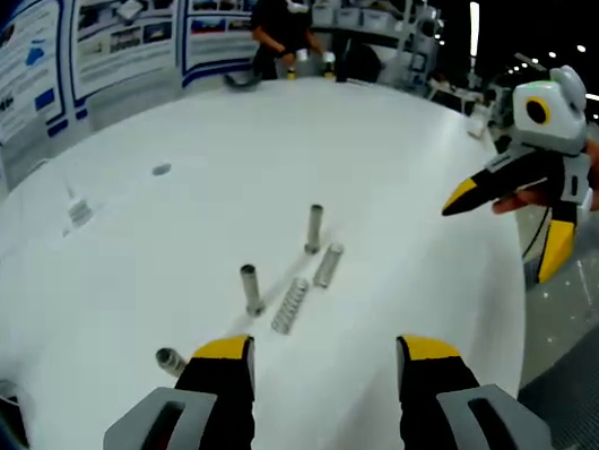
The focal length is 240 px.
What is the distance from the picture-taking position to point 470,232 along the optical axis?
0.978ft

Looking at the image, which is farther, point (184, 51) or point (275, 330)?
point (184, 51)

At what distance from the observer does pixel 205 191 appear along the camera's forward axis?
328 mm

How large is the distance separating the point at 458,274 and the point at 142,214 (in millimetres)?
418

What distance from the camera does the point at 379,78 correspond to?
190.7 centimetres

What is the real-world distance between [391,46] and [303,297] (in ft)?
8.540

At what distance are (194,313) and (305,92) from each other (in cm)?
97.1

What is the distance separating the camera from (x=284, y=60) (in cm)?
114.0

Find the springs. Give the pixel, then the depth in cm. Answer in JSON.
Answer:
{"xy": [292, 304], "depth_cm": 20.7}

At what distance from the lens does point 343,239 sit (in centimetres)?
27.4

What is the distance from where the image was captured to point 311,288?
22.3 centimetres

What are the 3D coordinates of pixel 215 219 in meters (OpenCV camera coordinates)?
(-0.105, -0.006, 0.285)

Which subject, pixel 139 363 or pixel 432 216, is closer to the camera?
pixel 139 363

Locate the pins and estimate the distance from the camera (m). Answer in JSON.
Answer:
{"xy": [251, 287], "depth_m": 0.171}

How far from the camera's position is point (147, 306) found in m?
0.189

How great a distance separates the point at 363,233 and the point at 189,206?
0.755 ft

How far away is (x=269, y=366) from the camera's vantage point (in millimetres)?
164

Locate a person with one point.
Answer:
(284, 16)

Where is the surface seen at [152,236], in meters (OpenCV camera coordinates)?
(-0.182, 0.014, 0.256)

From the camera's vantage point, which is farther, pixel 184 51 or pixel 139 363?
pixel 184 51
